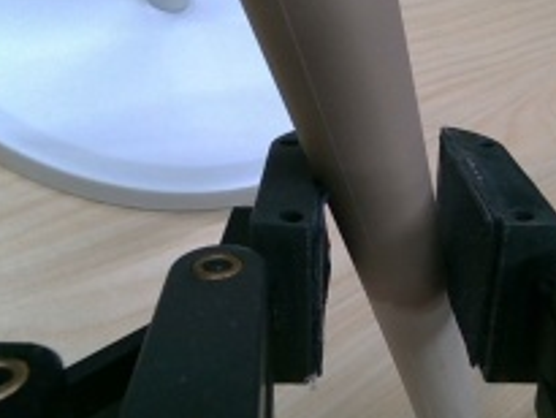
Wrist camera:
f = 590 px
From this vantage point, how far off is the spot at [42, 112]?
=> 21.6 cm.
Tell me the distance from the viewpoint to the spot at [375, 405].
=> 20.3 cm.
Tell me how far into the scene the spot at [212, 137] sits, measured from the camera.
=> 23.2 cm.
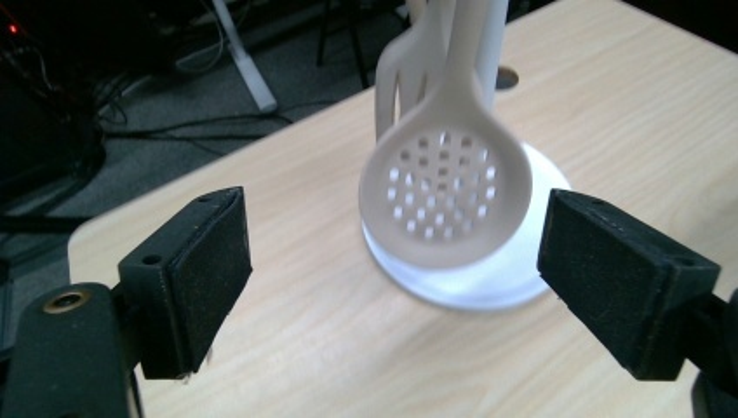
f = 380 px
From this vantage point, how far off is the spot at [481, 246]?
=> 23.3 cm.
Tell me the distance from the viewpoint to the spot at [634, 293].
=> 7.3 cm.
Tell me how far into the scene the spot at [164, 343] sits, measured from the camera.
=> 7.1 cm.
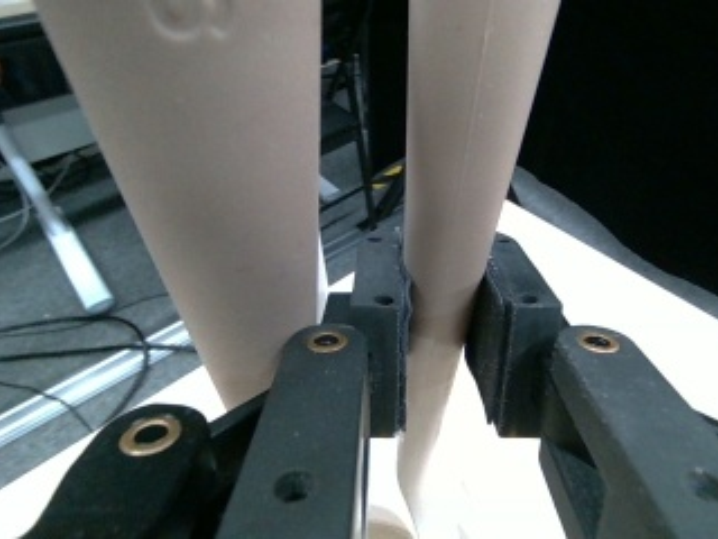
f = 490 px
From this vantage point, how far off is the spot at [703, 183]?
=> 104.3 cm.
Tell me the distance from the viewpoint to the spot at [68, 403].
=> 115.2 cm.
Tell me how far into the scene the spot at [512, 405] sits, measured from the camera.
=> 8.4 cm.
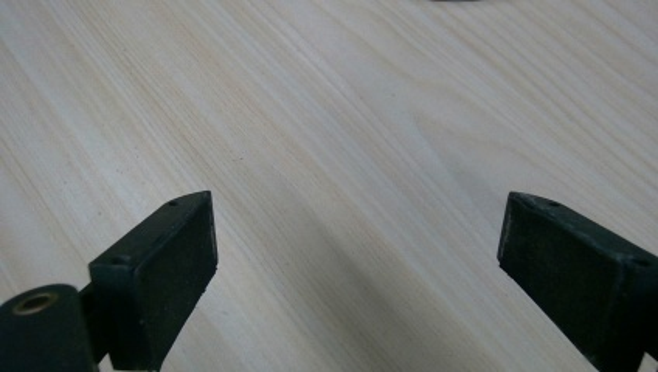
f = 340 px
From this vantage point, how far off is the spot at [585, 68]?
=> 17.2 cm.
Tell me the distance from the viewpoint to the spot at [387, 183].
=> 15.9 cm.
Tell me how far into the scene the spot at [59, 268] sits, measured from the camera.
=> 14.9 cm.
